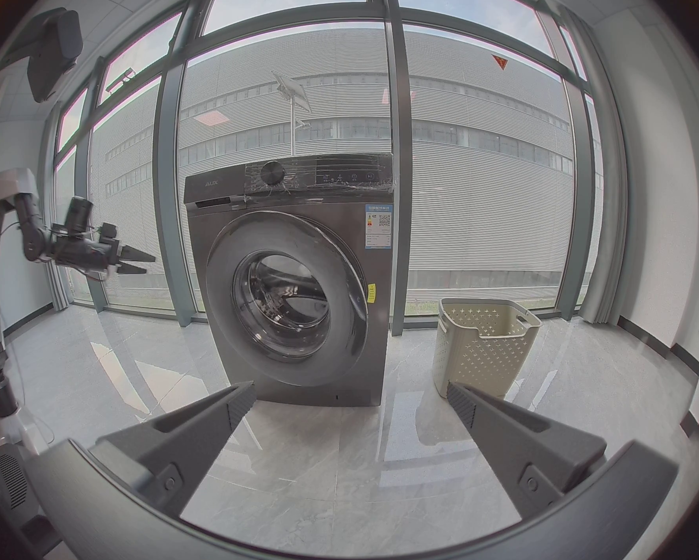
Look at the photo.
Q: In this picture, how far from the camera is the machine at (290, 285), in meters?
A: approximately 0.588 m
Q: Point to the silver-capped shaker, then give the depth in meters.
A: not in the image
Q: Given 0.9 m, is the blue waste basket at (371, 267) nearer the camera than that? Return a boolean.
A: not in this picture
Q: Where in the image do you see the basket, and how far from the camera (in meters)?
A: (483, 345), 0.599 m
